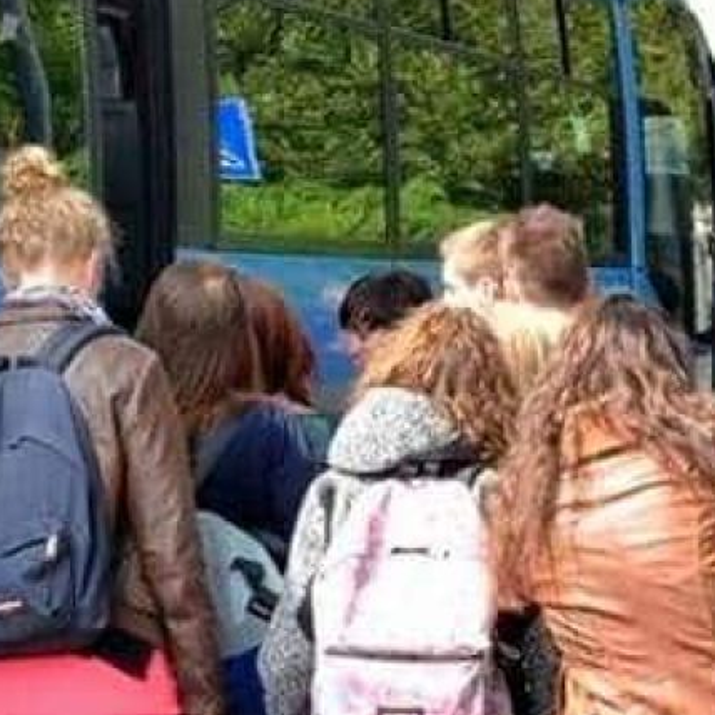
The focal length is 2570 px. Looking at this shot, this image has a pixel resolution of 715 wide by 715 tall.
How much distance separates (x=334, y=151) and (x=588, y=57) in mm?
3342

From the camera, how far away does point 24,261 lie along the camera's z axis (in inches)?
193

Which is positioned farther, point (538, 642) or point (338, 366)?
point (338, 366)

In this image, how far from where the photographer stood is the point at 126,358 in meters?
4.72

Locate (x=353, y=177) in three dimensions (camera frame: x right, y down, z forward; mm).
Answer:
(-14, -604, 8669)

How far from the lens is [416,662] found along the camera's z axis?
179 inches

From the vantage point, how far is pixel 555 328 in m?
5.62

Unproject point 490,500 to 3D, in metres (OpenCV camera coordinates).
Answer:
(0.24, 0.26, 4.65)

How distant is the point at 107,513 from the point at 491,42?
570 cm

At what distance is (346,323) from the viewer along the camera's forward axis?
6276mm

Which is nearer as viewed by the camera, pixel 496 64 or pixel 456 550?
pixel 456 550

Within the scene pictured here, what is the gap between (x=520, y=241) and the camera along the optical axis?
5728mm

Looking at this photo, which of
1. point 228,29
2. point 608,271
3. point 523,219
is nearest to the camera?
point 523,219

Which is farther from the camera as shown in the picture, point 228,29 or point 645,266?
point 645,266

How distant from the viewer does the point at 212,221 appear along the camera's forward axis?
734 centimetres

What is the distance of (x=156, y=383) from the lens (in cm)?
473

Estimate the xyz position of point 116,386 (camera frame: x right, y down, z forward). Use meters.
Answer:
(-0.44, 0.05, 4.68)

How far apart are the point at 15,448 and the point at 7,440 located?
0.03 m

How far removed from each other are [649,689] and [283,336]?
1.35 m

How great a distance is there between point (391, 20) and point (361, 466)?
4.46m

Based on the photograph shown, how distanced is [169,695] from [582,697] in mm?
774

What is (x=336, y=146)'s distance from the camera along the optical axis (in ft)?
28.1

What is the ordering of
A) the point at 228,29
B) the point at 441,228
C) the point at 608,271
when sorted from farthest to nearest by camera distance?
the point at 608,271 > the point at 441,228 > the point at 228,29
